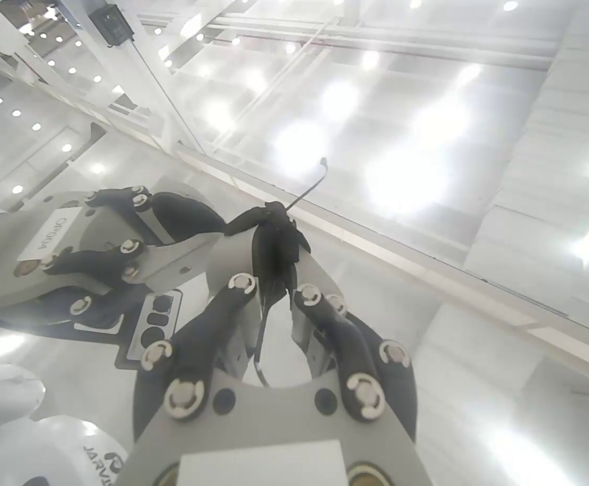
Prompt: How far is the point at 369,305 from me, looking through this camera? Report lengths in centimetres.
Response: I'd say 483.9 cm.

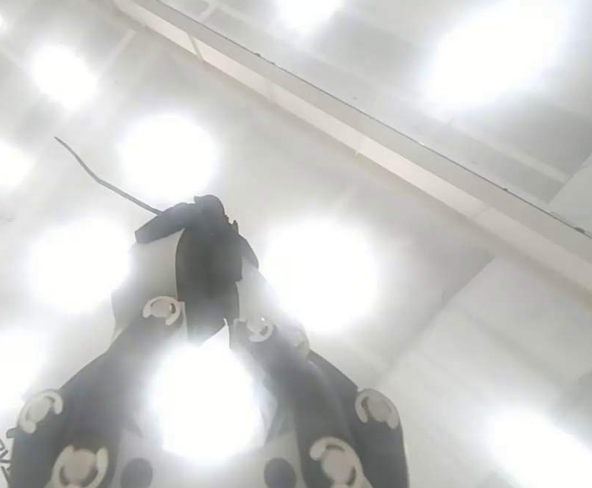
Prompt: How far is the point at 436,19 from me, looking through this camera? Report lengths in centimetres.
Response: I'd say 430.3 cm.

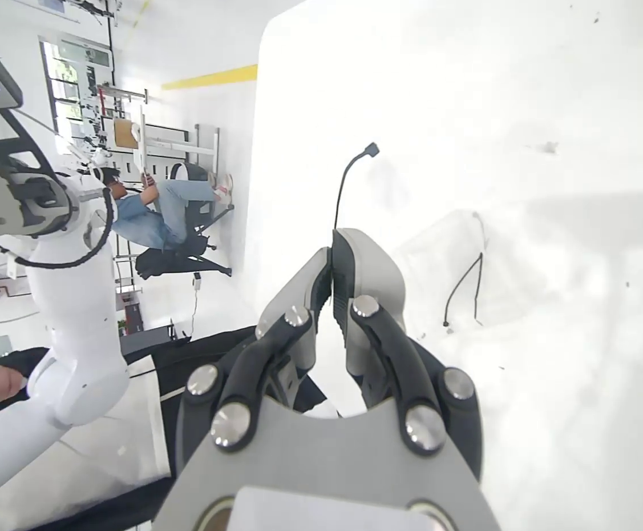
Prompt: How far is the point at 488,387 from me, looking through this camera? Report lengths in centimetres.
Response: I'd say 23.9 cm.

